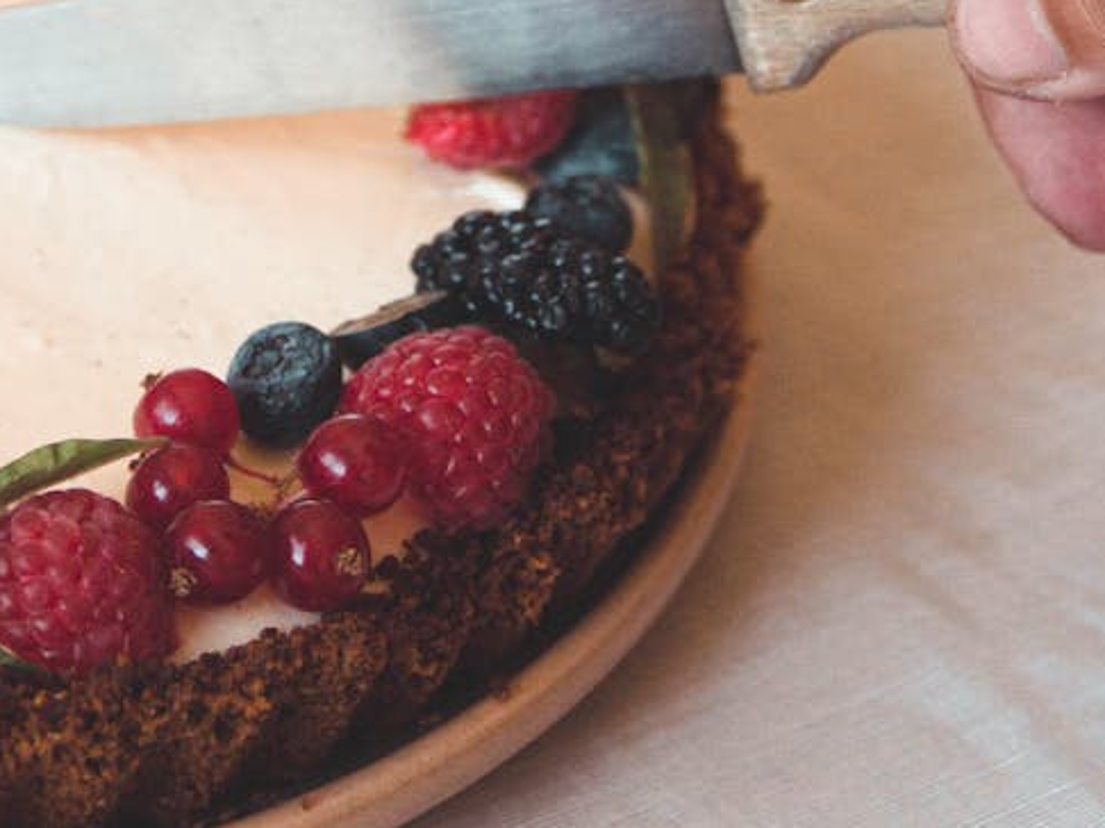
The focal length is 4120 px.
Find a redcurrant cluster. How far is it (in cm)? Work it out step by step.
Pixel: (253, 531)
Opposite edges: (139, 460), (369, 542)
Size in pixels = √((369 - 139)² + (542 - 460)²) = 244 px
Real size ≈ 2.7 cm
Depth = focal length · real size / size in pixels = 4120 · 2.7 / 244 = 45.6 cm
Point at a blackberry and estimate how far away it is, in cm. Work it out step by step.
Pixel: (539, 280)
Opposite edges: (428, 242), (655, 319)
Size in pixels = √((655 - 428)² + (319 - 242)²) = 240 px
Real size ≈ 2.8 cm
Depth = focal length · real size / size in pixels = 4120 · 2.8 / 240 = 48.1 cm
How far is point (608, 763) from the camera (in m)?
0.479
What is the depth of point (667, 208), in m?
0.509
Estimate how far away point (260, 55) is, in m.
0.517
